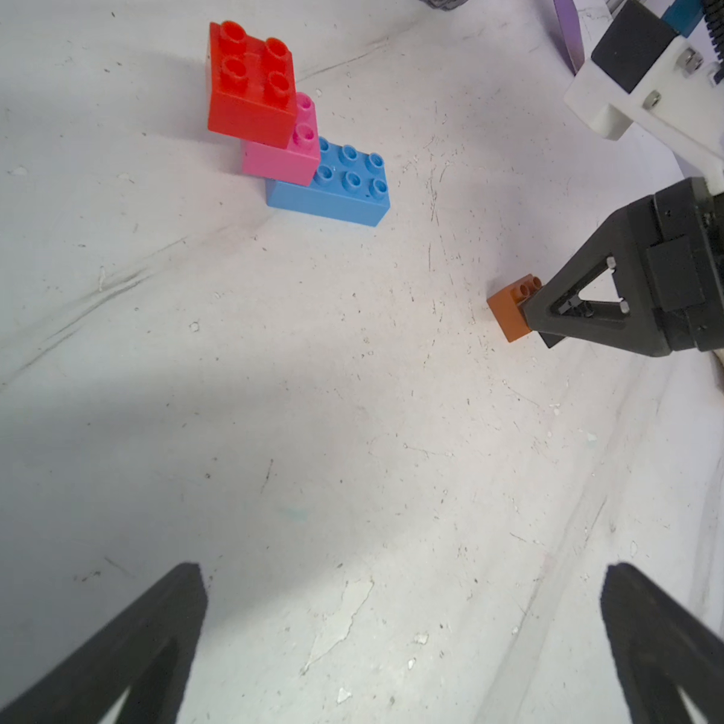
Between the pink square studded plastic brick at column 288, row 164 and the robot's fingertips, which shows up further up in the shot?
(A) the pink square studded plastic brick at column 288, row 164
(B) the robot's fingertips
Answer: A
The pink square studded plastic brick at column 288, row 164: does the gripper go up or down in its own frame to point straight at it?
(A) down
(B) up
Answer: B
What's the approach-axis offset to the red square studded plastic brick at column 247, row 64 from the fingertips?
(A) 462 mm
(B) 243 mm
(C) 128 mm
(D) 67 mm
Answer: C
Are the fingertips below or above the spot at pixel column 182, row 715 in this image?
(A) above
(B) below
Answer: A
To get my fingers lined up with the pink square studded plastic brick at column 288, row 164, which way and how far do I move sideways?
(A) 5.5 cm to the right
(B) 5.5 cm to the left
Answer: B
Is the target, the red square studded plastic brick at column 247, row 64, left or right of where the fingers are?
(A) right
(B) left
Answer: B
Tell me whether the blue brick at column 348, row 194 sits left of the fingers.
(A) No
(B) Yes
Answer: B
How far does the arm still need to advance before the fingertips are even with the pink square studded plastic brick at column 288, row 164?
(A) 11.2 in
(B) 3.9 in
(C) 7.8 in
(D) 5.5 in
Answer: D
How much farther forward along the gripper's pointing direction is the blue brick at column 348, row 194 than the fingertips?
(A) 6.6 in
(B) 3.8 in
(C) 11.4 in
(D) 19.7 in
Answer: A
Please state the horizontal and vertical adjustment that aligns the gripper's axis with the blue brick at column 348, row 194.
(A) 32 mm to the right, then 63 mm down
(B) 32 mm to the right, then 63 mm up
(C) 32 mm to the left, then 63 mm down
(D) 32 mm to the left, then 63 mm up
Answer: D
